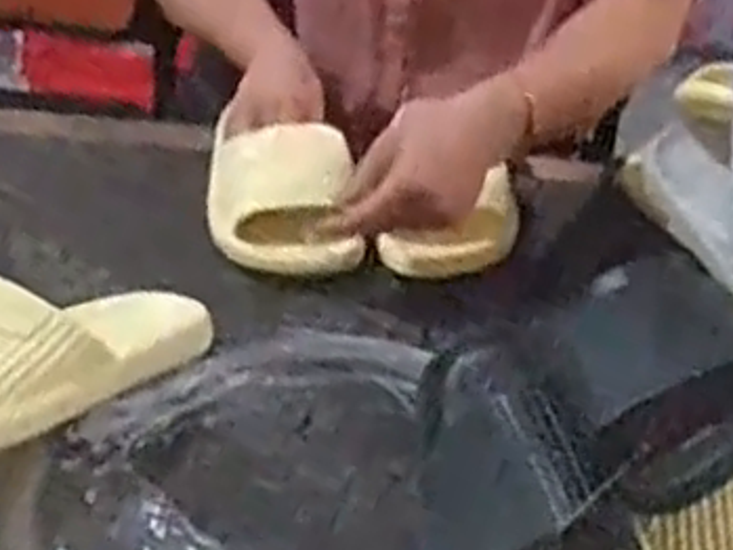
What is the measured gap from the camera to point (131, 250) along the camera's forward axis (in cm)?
97.2

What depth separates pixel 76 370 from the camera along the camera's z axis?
0.746 metres

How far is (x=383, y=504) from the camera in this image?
74.9 centimetres

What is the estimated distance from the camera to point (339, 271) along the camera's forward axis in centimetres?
96.7

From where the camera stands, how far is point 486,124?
3.052 feet

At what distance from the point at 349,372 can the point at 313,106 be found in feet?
0.869

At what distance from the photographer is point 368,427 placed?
32.27 inches

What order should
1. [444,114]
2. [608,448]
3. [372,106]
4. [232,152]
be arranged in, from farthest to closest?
[372,106], [232,152], [444,114], [608,448]

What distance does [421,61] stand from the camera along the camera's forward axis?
1.173 metres

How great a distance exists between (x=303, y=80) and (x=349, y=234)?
17.9 centimetres

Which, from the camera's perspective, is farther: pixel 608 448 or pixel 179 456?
pixel 179 456

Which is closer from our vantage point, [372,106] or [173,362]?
[173,362]

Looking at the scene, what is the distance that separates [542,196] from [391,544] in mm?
444

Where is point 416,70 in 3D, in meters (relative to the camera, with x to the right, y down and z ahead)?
(0.044, -0.176, 1.176)

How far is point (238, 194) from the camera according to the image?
981 mm

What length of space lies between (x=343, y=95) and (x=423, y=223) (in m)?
0.317

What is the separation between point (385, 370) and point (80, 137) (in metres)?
0.370

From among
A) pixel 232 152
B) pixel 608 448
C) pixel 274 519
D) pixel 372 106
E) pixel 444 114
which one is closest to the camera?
pixel 608 448

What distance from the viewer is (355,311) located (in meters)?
0.954

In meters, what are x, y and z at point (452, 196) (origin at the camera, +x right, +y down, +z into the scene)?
(0.060, -0.054, 0.941)

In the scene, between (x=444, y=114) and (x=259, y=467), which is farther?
(x=444, y=114)

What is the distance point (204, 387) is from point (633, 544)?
304 millimetres

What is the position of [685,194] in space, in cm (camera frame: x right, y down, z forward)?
(22.2, -5.6, 93.6)
